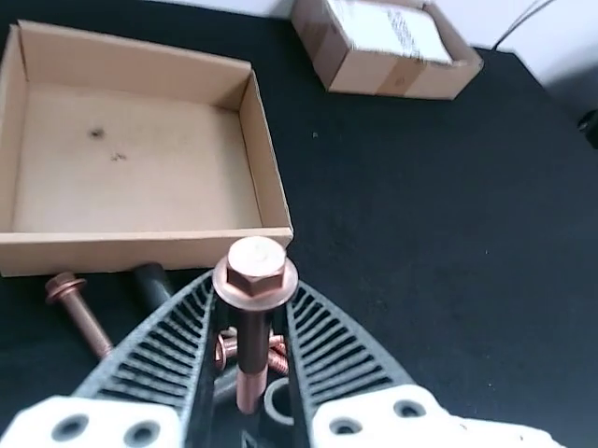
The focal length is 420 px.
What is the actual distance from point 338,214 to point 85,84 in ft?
0.676

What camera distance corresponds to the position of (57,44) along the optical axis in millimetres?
269

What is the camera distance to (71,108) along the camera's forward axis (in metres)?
0.285

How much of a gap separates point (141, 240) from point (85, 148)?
0.096 m

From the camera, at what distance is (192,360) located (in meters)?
0.090

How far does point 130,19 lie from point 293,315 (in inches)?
13.64

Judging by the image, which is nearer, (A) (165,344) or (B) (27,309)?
(A) (165,344)

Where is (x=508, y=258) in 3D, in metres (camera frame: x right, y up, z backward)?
(0.208, -0.038, -0.407)

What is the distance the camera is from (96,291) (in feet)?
0.750

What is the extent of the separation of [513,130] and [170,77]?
0.462 metres

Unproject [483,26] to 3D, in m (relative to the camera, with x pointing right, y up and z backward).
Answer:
(0.298, 0.295, -0.657)

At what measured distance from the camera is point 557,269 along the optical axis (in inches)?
16.95

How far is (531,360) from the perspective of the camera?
13.57 inches

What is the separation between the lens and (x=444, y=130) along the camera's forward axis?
1.593 ft

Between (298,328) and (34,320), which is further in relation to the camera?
(34,320)

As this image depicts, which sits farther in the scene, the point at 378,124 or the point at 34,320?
the point at 378,124

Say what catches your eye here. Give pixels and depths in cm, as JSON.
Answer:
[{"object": "copper bolt", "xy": [249, 345], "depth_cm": 12.1}]

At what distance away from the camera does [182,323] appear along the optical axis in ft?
0.334
